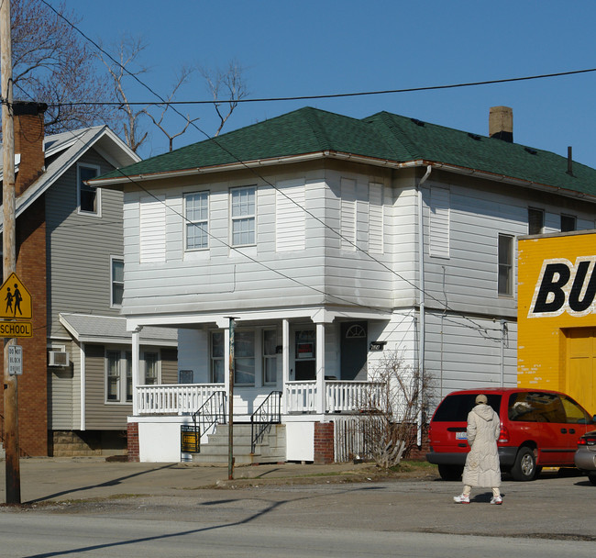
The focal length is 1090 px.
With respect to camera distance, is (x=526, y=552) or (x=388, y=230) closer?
(x=526, y=552)

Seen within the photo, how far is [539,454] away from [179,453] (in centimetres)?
1032

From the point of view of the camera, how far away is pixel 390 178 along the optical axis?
27172 mm

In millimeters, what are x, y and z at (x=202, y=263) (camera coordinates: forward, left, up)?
(27578, 2417, 382)

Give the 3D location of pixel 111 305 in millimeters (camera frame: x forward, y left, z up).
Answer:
(35562, 6070, -850)

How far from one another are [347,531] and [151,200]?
55.7 feet

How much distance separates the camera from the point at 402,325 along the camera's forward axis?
26.6 metres

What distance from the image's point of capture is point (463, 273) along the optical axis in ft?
91.9

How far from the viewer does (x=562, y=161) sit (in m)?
35.6

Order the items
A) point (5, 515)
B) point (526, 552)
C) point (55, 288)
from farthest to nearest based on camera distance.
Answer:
point (55, 288), point (5, 515), point (526, 552)

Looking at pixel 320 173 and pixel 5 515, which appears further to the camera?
pixel 320 173

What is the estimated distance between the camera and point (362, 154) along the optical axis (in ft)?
85.1

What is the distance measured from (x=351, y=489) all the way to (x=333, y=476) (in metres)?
2.35

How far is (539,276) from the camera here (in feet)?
84.0

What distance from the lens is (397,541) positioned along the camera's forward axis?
39.2 ft

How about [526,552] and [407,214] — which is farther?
[407,214]

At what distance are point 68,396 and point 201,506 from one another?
17.7 m

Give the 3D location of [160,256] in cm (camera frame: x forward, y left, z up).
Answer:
(2844, 359, 58)

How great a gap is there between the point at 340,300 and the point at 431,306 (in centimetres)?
260

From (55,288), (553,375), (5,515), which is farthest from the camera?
(55,288)

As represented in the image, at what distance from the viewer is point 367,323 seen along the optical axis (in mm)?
27125

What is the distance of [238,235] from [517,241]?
7.42m

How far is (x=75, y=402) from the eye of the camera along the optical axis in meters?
33.9
